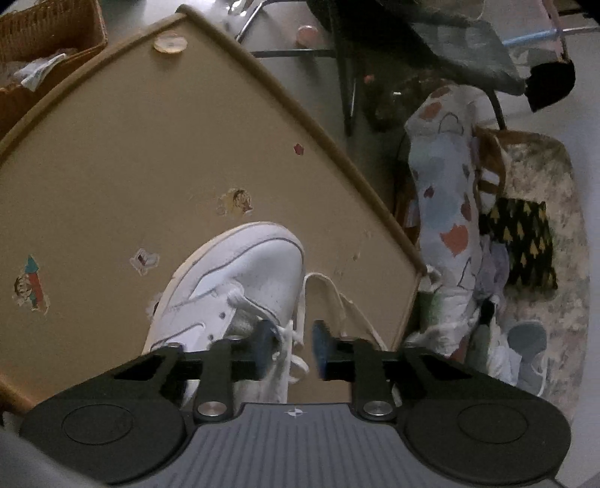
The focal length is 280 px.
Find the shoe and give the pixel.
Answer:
[240, 285]

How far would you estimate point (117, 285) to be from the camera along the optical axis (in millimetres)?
166

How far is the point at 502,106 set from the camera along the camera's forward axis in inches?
50.09

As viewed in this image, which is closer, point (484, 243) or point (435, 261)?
point (435, 261)

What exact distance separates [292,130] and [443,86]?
3.547 ft

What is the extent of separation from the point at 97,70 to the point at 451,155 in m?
0.966

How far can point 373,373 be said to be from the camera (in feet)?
0.255

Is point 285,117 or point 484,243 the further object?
point 484,243

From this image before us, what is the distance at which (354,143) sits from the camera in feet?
3.404

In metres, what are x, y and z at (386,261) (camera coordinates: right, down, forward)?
(0.116, 0.001, 0.350)

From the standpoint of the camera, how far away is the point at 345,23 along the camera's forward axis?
538mm

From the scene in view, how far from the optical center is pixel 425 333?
69.2 centimetres

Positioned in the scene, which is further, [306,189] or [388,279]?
[388,279]

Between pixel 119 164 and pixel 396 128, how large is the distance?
122.6 cm

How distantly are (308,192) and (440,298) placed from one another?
0.603 meters

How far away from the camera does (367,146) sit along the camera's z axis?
1.096 metres

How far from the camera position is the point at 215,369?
3.07 inches

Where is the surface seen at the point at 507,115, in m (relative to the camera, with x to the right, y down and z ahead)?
(1.372, -0.940, 1.259)
